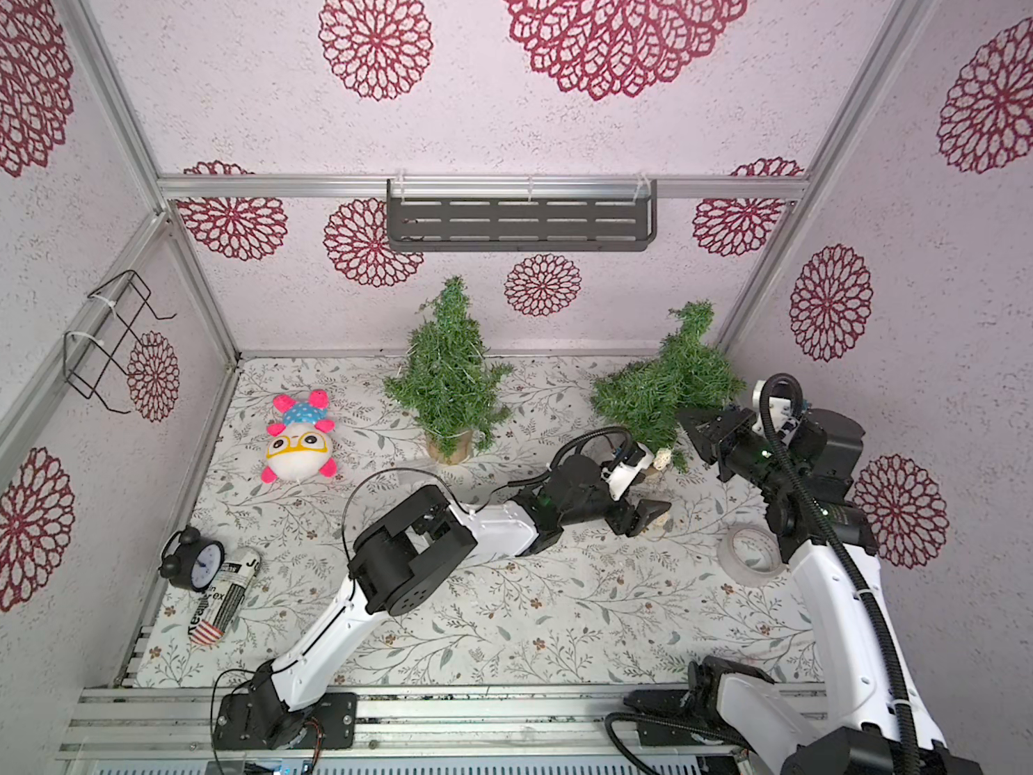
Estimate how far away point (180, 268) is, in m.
1.048
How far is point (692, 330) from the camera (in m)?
0.770
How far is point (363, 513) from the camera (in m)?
0.973
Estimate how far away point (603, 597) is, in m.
0.874
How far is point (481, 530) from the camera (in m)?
0.617
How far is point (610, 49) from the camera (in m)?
0.796
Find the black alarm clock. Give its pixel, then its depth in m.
(180, 550), 0.844 m
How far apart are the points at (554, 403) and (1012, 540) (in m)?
0.712
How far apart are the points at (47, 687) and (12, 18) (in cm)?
88.5
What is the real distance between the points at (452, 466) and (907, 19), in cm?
98.9
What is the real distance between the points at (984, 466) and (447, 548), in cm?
70.0
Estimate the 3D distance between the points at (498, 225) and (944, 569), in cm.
85.3
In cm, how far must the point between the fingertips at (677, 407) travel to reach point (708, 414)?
4.5
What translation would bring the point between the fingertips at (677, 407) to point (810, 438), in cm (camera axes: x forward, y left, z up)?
-17.9, -6.9, -3.3
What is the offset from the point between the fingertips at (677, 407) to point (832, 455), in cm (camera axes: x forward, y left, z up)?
-20.3, -7.6, -4.9
